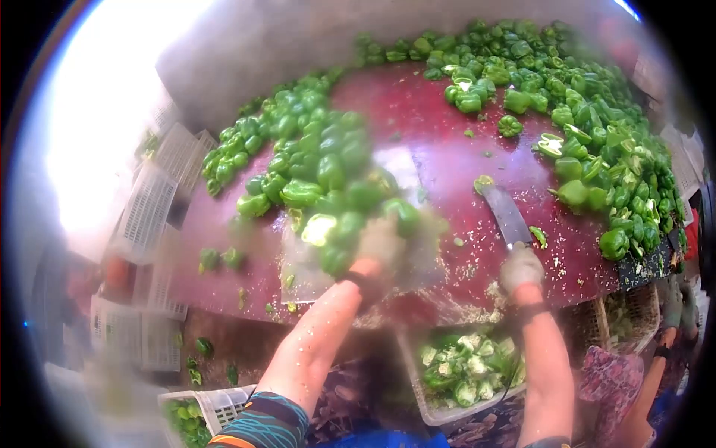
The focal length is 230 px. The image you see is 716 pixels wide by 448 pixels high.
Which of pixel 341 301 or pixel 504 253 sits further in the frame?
pixel 504 253

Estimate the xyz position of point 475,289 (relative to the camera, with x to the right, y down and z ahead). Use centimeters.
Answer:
(24.0, 11.0, 45.1)

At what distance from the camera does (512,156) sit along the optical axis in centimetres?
53.6

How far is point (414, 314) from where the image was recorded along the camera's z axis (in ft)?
1.55

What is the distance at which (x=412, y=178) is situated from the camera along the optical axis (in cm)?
58.3

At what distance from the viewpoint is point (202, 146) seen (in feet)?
3.56

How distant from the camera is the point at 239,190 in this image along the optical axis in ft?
2.47

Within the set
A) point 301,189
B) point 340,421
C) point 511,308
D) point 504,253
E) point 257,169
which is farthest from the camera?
point 257,169

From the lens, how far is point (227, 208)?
73.2 cm

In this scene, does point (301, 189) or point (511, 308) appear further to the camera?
point (301, 189)

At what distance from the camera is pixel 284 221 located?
2.105ft

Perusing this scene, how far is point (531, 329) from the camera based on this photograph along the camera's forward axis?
0.866ft

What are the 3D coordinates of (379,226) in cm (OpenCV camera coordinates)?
(2.6, -2.4, 44.0)

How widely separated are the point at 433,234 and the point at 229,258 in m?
0.57

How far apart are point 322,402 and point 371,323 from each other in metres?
0.22

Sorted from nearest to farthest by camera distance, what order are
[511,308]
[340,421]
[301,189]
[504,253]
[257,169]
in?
1. [340,421]
2. [511,308]
3. [504,253]
4. [301,189]
5. [257,169]

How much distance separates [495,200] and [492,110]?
0.40m

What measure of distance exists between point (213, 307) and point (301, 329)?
21.29 inches

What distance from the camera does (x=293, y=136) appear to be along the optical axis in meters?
0.78

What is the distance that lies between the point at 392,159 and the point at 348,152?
0.12 metres

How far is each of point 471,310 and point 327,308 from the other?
0.31 m

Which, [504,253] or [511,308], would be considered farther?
[504,253]

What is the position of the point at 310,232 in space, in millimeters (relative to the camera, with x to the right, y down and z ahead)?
(-134, -16, 557)
